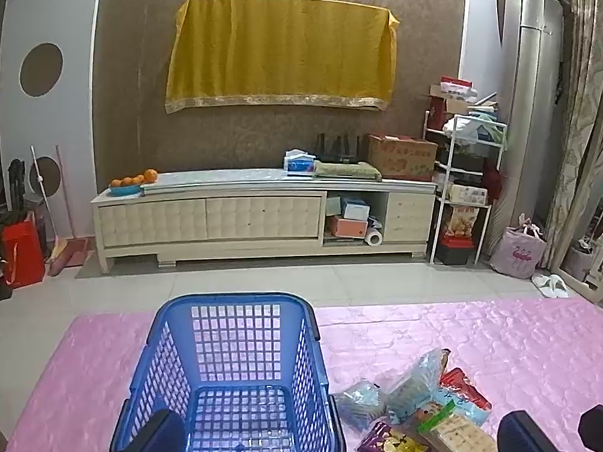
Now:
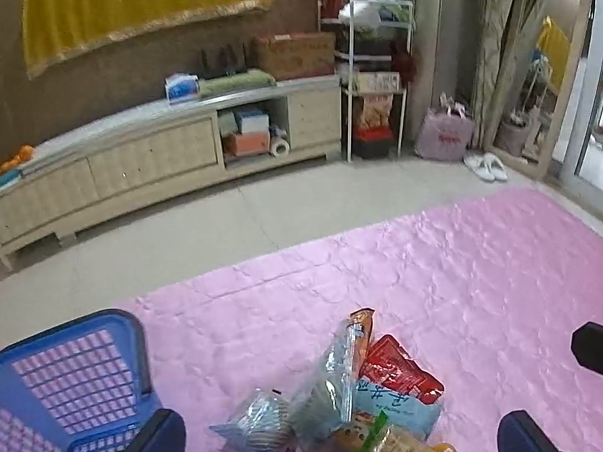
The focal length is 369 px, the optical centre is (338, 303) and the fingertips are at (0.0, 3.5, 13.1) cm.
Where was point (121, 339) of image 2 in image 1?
[288, 315]
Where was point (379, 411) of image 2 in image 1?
[448, 405]
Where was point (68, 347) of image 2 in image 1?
[241, 309]
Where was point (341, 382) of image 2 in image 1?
[431, 376]
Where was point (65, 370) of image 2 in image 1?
[230, 326]
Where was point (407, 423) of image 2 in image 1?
[466, 414]
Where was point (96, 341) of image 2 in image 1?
[267, 311]
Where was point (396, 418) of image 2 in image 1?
[459, 408]
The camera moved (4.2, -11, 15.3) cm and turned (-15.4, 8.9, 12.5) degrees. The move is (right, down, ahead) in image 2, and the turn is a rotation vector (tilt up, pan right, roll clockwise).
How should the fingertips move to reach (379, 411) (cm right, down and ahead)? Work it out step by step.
Same point in image 1: (448, 405)
Lens distortion: small
With the camera's turn undone = (448, 405) rotated by (15.4, -8.9, -12.5) degrees = (393, 284)
Parallax in y = 284 - 411 = -127 px
Pixels from centre = 284 - 303 = -19 px
Depth = (focal length · move down - pixels from centre · move ahead) / parallax = (369 · (-11) - (-19) · 15.3) / (-127) = (-4059 - (-290.7)) / (-127) = -3768.3 / (-127) = 29.7 cm
Right of the camera ≈ 3.4 cm
Down from the camera ≈ 9.0 cm
From the fingertips = (right, down, depth) - fingertips = (3.4, 9.0, 29.7) - (0.0, 3.5, 13.1) = (3.4, 5.5, 16.6) cm
Between the fingers? no
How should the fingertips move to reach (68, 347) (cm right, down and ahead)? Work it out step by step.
Same point in image 1: (241, 309)
Lens distortion: too large to triangulate
Estimated depth ≈ 24.5 cm
Right of the camera ≈ -22.6 cm
Down from the camera ≈ 3.7 cm
From the fingertips = (right, down, depth) - fingertips = (-22.6, 3.7, 24.5) - (0.0, 3.5, 13.1) = (-22.6, 0.2, 11.4) cm
Between the fingers? no
